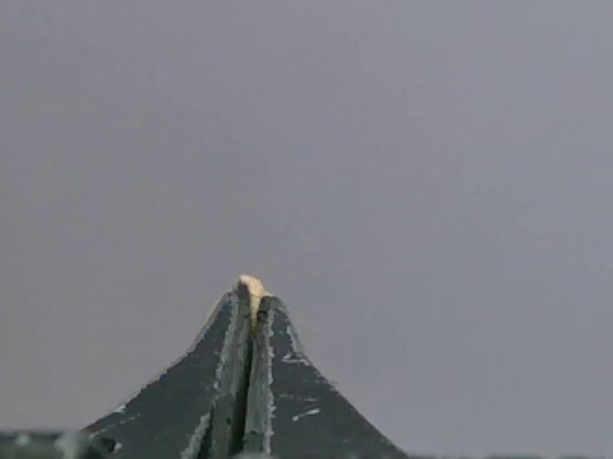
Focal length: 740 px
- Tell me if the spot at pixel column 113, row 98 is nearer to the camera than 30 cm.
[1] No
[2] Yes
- [1]
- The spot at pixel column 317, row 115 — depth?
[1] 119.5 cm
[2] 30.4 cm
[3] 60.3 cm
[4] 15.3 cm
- [3]
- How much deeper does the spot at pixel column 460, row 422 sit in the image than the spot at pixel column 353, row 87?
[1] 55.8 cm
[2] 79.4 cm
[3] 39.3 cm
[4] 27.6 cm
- [4]
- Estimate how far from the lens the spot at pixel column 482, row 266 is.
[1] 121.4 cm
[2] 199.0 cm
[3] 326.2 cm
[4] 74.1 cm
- [4]
